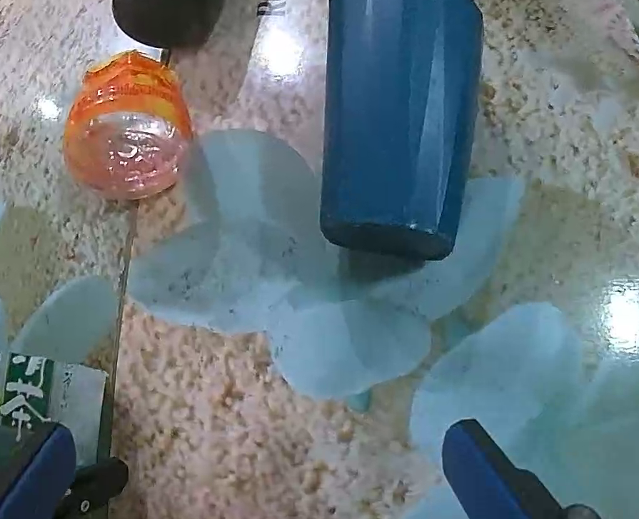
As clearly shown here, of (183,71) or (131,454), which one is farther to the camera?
(183,71)

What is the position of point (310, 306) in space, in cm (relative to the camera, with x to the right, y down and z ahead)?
(-0.4, 2.1, 19.7)

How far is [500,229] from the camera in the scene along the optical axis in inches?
7.69

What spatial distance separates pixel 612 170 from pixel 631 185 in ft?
0.046

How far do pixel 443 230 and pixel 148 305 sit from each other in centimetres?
14.5

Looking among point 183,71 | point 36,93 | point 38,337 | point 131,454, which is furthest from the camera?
point 36,93

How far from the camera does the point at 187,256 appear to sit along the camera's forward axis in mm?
212

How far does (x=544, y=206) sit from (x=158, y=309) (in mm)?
199

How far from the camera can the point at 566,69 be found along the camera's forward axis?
0.216m

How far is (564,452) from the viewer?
0.535 feet

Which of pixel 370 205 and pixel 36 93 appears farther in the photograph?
pixel 36 93

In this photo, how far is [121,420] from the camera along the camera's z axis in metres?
0.192

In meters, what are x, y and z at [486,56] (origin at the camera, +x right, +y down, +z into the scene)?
(0.100, -0.119, 0.223)

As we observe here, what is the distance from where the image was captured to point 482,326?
0.184m

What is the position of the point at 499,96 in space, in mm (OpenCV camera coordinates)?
(100, -90, 215)

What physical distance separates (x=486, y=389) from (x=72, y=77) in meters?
0.329

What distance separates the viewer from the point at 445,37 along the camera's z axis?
0.497ft

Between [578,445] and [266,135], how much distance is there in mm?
218

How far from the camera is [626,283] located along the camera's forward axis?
0.589ft

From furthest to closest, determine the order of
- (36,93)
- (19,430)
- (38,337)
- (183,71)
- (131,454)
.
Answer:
(36,93)
(183,71)
(38,337)
(131,454)
(19,430)

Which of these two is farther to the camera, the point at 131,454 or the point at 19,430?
the point at 131,454

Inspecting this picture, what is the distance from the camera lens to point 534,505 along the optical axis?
0.072m

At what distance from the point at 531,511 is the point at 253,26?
280 millimetres
